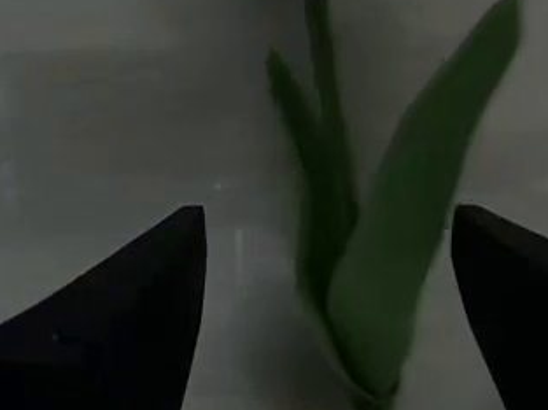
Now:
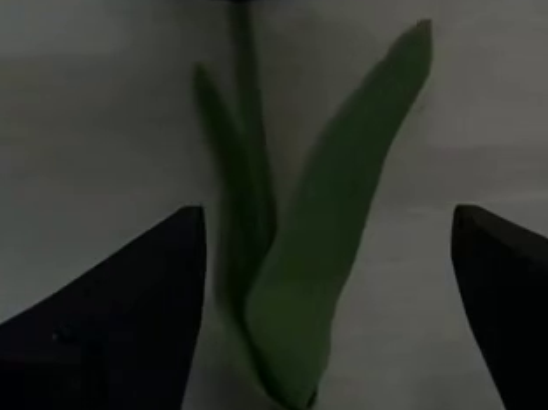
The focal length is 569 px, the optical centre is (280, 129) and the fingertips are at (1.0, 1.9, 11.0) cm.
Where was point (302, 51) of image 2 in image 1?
[376, 38]
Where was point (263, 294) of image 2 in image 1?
[345, 278]
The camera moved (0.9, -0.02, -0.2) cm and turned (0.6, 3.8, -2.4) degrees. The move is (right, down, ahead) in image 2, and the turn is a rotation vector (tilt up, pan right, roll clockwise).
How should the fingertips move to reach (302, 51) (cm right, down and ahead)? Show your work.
Match in image 1: (376, 38)
Lens distortion: small
With the camera's turn undone = (376, 38) rotated by (-0.6, -3.8, 2.4) degrees = (341, 48)
Disparity in x = 341 - 302 = 39 px
Pixels from centre = 341 - 280 = 61 px
Depth = (focal length × move right - pixels from centre × move ahead) / disparity = (569 × 0.9 - 61 × (-0.2)) / 39 = (512.1 - (-12.2)) / 39 = 524.3 / 39 = 13.4 cm
Right of the camera = (x - centre x) × depth / focal length = (302 - 280) × 13.4 / 569 = 0.5 cm
Down from the camera = (y - centre y) × depth / focal length = (51 - 129) × 13.4 / 569 = -1.8 cm
Offset = (right, down, depth) - fingertips = (0.5, -1.8, 13.4) - (1.0, 1.9, 11.0) = (-0.5, -3.7, 2.4) cm
Would the fingertips close on that exact spot? no
